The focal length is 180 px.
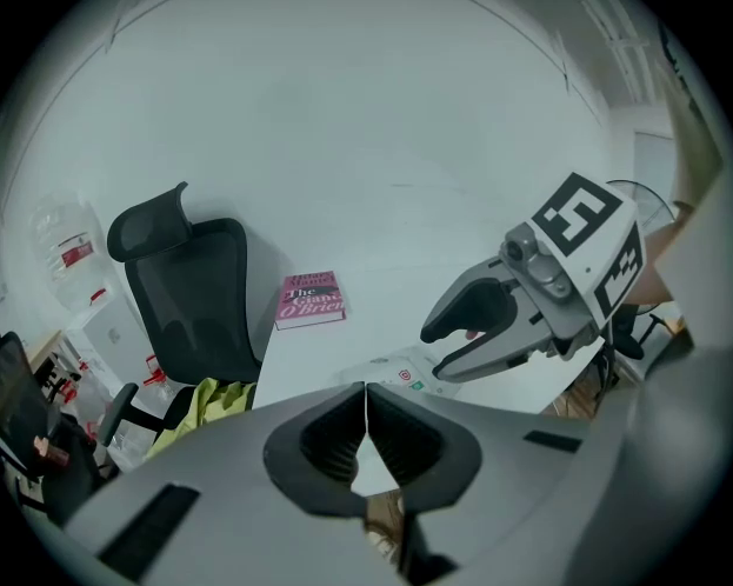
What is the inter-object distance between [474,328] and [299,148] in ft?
2.086

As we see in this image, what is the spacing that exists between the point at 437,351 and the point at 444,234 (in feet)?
1.683

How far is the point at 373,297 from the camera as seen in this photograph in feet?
1.706

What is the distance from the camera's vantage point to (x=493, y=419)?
0.163ft

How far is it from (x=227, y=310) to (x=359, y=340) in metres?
0.426

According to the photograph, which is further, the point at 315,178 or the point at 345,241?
the point at 345,241

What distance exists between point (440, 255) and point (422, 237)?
4.94 inches

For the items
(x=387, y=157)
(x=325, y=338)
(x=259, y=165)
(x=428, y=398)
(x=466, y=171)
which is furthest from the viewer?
(x=466, y=171)

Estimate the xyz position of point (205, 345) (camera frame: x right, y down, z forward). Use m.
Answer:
(-0.561, 0.184, 0.480)

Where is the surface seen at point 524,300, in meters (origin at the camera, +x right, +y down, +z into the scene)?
(0.129, 0.006, 0.118)

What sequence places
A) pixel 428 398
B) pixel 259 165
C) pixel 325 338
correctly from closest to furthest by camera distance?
pixel 428 398 → pixel 325 338 → pixel 259 165

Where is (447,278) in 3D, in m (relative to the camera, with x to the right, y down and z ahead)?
(0.307, -0.056, 0.637)

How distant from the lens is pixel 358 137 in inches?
17.73

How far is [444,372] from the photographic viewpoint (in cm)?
14.1

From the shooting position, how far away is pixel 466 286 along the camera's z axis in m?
0.172

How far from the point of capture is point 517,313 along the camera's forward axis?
0.388 ft

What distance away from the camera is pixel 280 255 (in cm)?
58.3

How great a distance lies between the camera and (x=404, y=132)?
46.3cm

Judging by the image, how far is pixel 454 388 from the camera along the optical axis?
240mm

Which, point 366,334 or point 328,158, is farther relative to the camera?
point 328,158

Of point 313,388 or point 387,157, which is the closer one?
point 313,388

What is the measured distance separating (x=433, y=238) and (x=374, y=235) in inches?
9.54

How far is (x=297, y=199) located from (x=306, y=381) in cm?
52.3
